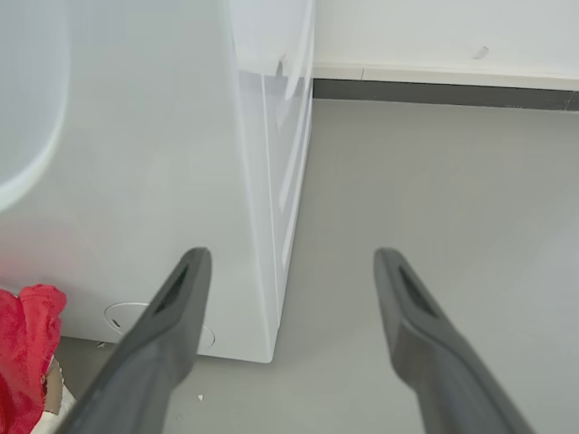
Between the dark skirting strip @ column 489, row 96 and the smooth grey floor @ column 547, row 291, the one closer to the camera is the smooth grey floor.
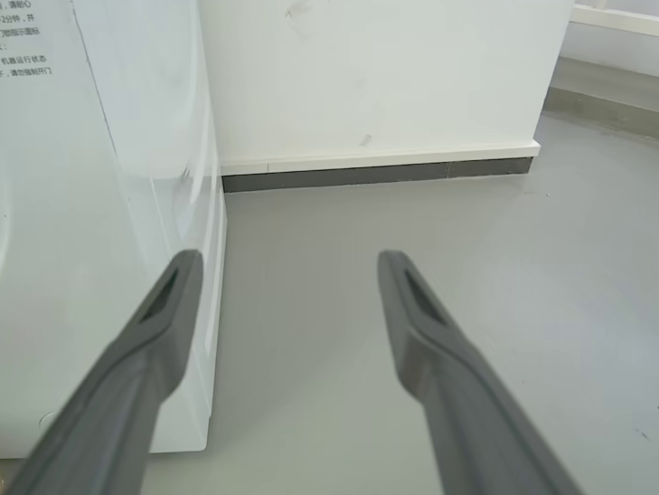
Between the spot at pixel column 496, row 11 and the dark skirting @ column 375, row 174, the one closer to the camera is the spot at pixel column 496, row 11.
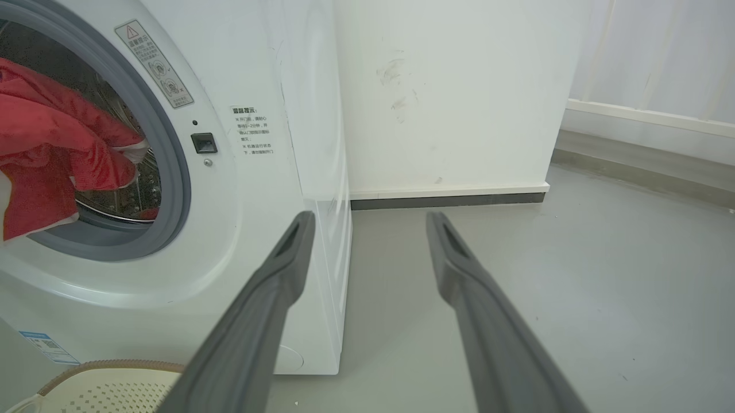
Between the scuffed white wall @ column 448, row 86 and the spot at pixel column 618, row 186, the one closer to the camera is the scuffed white wall @ column 448, row 86.
